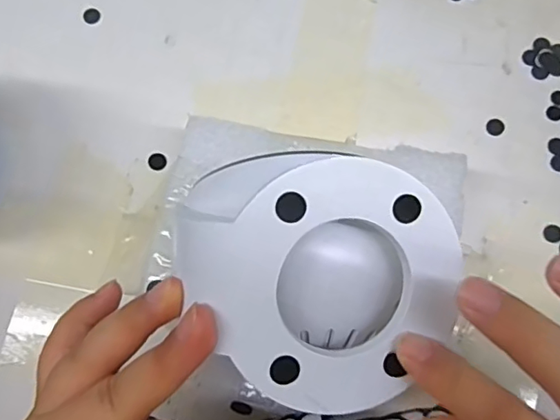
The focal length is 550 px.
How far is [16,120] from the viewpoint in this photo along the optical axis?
324mm

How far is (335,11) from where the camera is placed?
0.342m

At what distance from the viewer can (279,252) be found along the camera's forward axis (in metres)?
0.176

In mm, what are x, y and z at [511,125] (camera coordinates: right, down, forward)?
(137, -50, 322)

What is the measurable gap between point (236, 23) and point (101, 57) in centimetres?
8.5

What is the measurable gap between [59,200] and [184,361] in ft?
0.590

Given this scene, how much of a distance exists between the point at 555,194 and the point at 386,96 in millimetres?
112

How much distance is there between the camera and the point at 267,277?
0.176m

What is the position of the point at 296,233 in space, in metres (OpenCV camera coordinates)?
(0.005, 0.008, 0.176)

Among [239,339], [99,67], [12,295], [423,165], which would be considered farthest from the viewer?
[99,67]

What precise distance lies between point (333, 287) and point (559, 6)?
0.856 ft

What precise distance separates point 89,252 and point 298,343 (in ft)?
0.561

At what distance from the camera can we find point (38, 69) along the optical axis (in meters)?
0.336

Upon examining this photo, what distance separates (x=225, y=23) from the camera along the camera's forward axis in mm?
342

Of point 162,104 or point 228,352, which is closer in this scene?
point 228,352

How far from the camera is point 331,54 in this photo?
333mm

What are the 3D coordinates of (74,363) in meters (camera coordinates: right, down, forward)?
(-0.070, 0.053, 0.189)

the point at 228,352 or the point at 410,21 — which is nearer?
the point at 228,352

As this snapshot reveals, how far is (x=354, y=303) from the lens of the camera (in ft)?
0.662

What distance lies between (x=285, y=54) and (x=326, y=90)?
3.5 cm

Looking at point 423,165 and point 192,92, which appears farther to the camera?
point 192,92

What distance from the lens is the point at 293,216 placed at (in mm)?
175

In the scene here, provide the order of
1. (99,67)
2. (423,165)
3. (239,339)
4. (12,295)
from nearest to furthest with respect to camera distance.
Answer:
(239,339) < (423,165) < (12,295) < (99,67)
